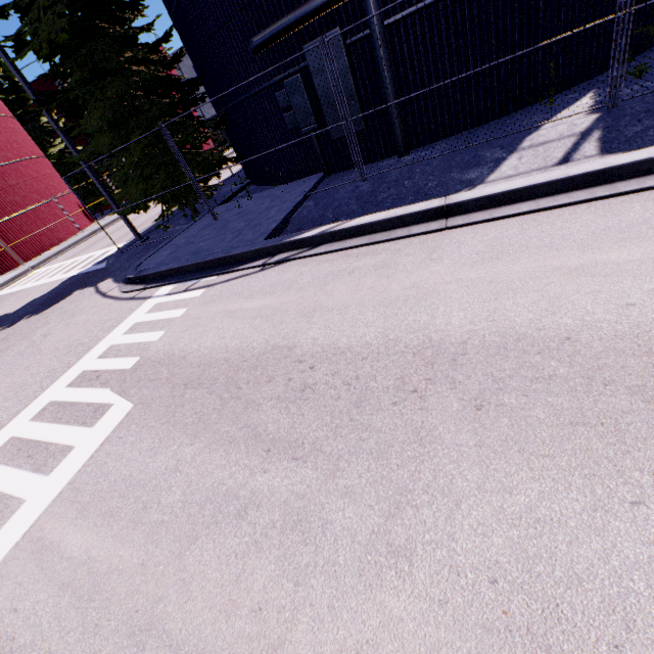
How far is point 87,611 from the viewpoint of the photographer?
2602 mm

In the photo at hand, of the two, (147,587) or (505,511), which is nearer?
(505,511)

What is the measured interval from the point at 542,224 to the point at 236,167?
25.3m

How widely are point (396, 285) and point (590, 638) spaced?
3.69 meters

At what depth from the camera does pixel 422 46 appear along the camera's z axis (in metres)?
8.12

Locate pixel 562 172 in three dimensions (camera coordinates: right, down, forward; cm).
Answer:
(349, -229, 484)

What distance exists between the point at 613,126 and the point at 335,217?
5.59 m

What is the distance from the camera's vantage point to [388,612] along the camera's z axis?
1.95 m

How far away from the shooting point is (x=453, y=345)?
3.38 metres

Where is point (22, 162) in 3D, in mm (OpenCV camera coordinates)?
(-23649, -12758, 25438)

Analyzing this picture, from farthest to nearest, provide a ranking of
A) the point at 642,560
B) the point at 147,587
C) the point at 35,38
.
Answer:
1. the point at 35,38
2. the point at 147,587
3. the point at 642,560

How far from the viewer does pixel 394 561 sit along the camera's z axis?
213 cm

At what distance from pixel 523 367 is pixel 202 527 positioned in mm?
3124

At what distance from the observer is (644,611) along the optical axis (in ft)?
5.29

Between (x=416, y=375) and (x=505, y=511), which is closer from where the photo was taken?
(x=505, y=511)

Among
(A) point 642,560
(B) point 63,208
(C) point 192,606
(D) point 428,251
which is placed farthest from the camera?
(B) point 63,208

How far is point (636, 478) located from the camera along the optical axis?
202cm

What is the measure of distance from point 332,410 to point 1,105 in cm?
3921

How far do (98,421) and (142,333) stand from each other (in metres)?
2.29

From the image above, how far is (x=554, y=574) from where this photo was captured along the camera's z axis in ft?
5.98

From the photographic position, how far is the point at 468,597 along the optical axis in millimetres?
1878

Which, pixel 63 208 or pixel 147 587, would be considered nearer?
pixel 147 587

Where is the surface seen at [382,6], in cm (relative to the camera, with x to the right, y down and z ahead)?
(133, -766, 782)
